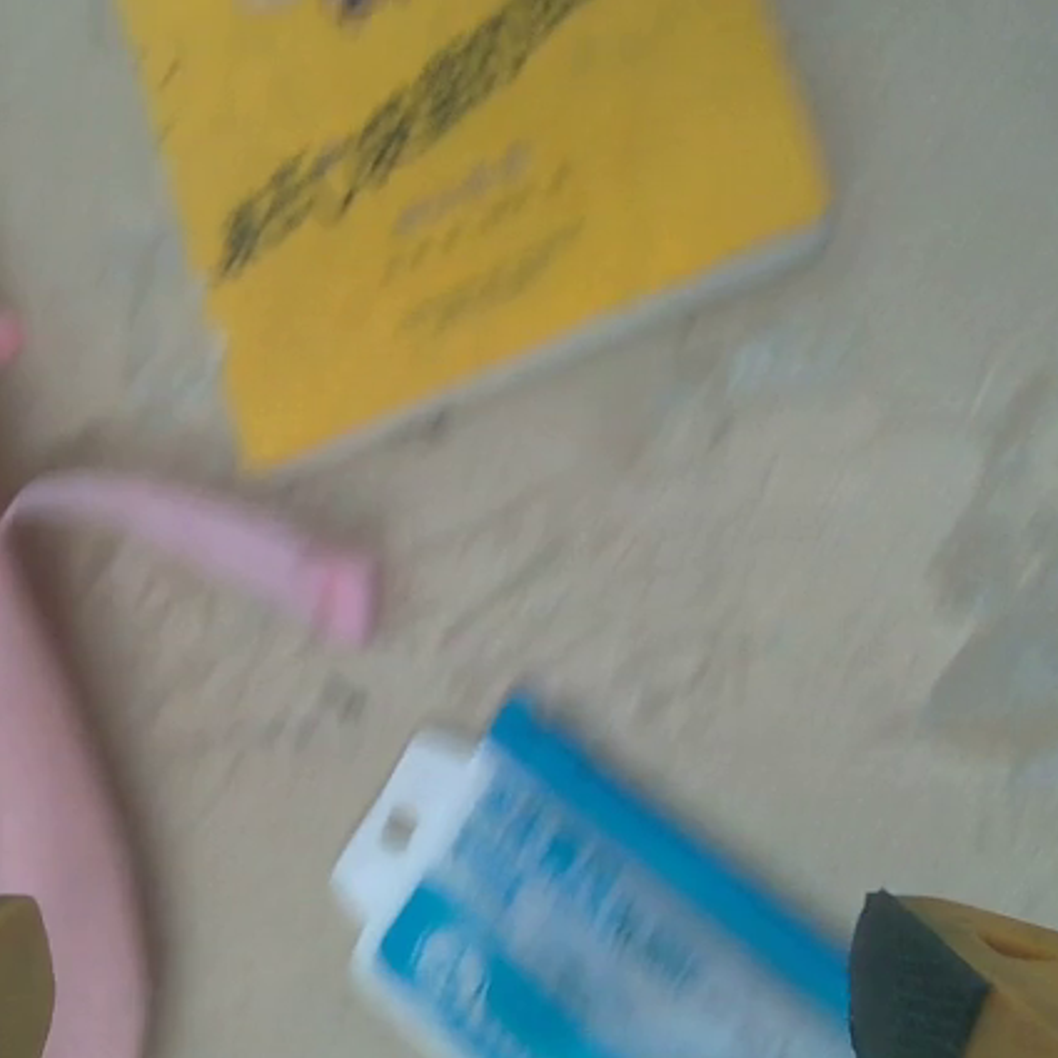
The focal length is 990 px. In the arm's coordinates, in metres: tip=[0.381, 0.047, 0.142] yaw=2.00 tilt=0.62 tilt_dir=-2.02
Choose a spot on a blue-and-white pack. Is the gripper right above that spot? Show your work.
Blue-and-white pack: pixel (602, 969)
Spot straight below the gripper: (708, 746)
Gap right in the image ≈ -0.022 m
Gap up in the image ≈ -0.050 m
Image right, in the arm's axes = (cos(yaw), sin(yaw)) = (cos(2.00), sin(2.00)) = (-0.416, 0.909)
Image up, in the arm's axes = (-sin(yaw), cos(yaw)) = (-0.909, -0.416)
Move = gap right · image right + gap up · image up = -0.022 · (-0.416, 0.909) + (-0.050) · (-0.909, -0.416) = (0.055, 0.001) m
Goal = tip + move = (0.381, 0.047) + (0.055, 0.001) = (0.436, 0.048) m
Distance to move = √(0.055² + 0.001²) = 0.055 m
Lined up (within 0.02 m)? 0.055 ≥ 0.02, so no
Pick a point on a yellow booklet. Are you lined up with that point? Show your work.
Yellow booklet: pixel (477, 195)
Spot straight below the gripper: (708, 746)
Gap right in the image ≈ -0.045 m
Gap up in the image ≈ 0.118 m
Image right, in the arm's axes = (cos(yaw), sin(yaw)) = (cos(2.00), sin(2.00)) = (-0.416, 0.909)
Image up, in the arm's axes = (-sin(yaw), cos(yaw)) = (-0.909, -0.416)
Move = gap right · image right + gap up · image up = -0.045 · (-0.416, 0.909) + 0.118 · (-0.909, -0.416) = (-0.089, -0.090) m
Goal = tip + move = (0.381, 0.047) + (-0.089, -0.090) = (0.292, -0.043) m
Distance to move = √((-0.089)² + (-0.090)²) = 0.127 m
Lined up (within 0.02 m)? 0.127 ≥ 0.02, so no
